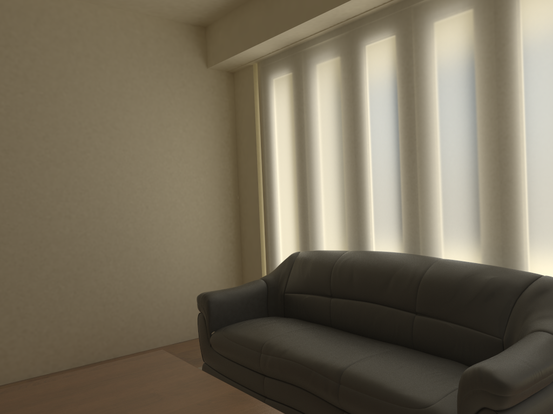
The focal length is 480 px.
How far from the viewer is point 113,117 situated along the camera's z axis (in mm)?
4107

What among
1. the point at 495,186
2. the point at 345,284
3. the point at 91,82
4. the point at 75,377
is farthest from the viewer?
the point at 91,82

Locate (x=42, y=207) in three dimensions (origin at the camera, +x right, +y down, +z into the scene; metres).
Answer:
(-1.83, 0.00, 3.76)

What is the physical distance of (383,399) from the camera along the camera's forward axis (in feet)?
7.00

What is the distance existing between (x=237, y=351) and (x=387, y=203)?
4.70ft

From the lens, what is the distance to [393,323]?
9.20ft

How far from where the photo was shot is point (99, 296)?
13.2 feet

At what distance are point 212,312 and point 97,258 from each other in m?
1.27

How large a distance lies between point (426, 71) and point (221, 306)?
6.93ft

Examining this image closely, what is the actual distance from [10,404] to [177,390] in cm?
70

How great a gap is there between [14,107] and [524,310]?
3.67 m

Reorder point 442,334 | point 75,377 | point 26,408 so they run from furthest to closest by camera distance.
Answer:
point 442,334, point 75,377, point 26,408

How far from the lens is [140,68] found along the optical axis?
426 centimetres

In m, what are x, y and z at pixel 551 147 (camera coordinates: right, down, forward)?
(1.44, -0.31, 2.50)

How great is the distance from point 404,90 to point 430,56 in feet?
0.89

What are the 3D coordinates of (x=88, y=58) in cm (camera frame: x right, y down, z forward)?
(-156, -124, 398)

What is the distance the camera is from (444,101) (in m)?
2.98

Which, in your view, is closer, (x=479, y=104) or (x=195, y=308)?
(x=479, y=104)

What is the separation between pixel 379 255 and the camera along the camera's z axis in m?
3.09

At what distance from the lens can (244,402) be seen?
1.95m

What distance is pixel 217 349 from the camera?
3.25 m

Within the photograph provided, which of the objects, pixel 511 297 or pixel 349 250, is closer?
pixel 511 297

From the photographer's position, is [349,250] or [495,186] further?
[349,250]
